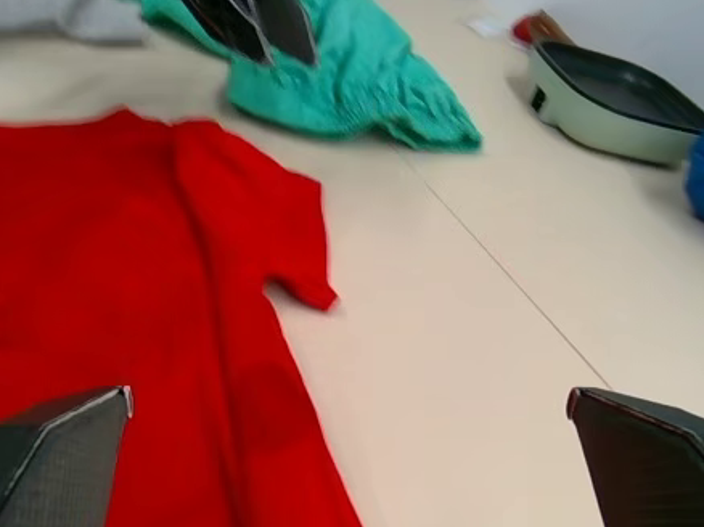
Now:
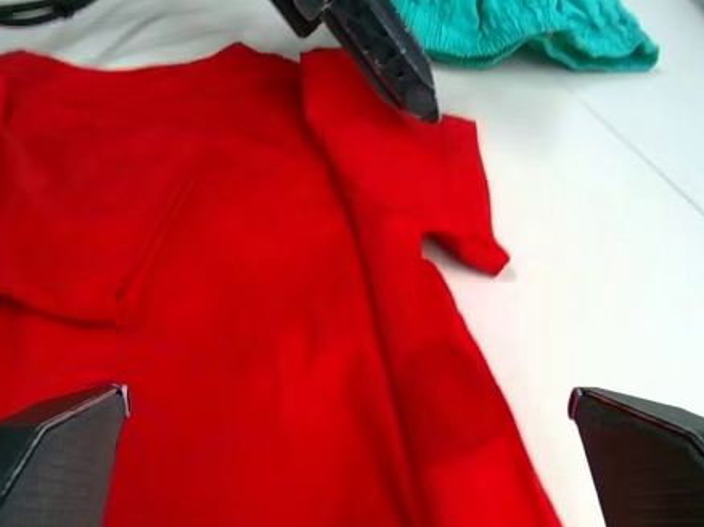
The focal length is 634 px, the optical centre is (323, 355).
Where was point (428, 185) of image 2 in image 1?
[276, 238]
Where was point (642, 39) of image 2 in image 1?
[468, 128]
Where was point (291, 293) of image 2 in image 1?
[150, 321]
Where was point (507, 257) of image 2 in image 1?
[335, 297]
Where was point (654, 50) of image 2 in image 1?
[479, 138]
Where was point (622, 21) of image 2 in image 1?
[453, 112]
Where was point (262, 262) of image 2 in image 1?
[127, 295]
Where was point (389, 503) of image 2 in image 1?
[216, 485]
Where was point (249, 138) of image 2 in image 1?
[125, 191]
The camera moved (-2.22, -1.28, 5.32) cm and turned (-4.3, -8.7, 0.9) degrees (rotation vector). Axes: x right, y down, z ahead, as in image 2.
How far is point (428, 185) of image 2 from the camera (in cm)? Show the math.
In image 1: (276, 238)
Lens distortion: small
With the camera's turn undone = (276, 238) rotated by (4.3, 8.7, -0.9) degrees = (370, 188)
Disparity in x = 370 - 428 = -58 px
Pixels from centre = 370 - 323 = 47 px
Depth = (focal length · move right - pixels from centre · move ahead) / disparity = (634 · (-2.22) - 47 · 5.32) / (-58) = (-1407.48 - 250.04) / (-58) = -1657.52 / (-58) = 28.6 cm
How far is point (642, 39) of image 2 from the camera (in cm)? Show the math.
In image 1: (468, 128)
Lens distortion: small
With the camera's turn undone = (468, 128) rotated by (4.3, 8.7, -0.9) degrees = (576, 57)
Disparity in x = 576 - 642 = -66 px
Pixels from centre = 576 - 323 = 253 px
Depth = (focal length · move right - pixels from centre · move ahead) / disparity = (634 · (-2.22) - 253 · 5.32) / (-66) = (-1407.48 - 1345.96) / (-66) = -2753.44 / (-66) = 41.7 cm
